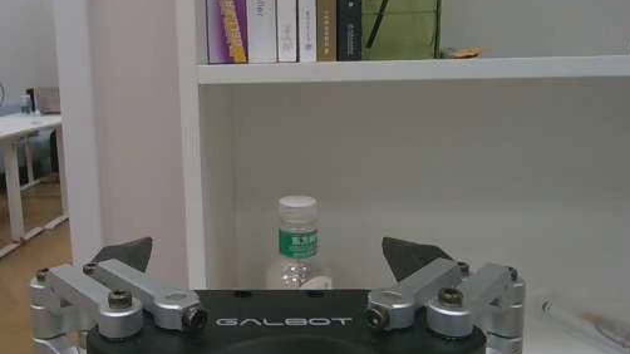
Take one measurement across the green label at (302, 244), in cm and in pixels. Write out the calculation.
Real size ≈ 3.9 cm
Endpoints: (279, 244), (316, 244)
Size in pixels = 316 - 279 = 37 px
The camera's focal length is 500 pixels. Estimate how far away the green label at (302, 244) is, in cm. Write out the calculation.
Distance from the camera = focal length · real size / size in pixels = 500 · 3.9 / 37 = 52.7 cm
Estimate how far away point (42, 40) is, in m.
5.65
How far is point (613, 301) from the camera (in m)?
0.69
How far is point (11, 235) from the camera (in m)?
3.24
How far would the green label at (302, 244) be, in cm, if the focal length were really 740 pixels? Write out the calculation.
Distance from the camera = focal length · real size / size in pixels = 740 · 3.9 / 37 = 78.0 cm
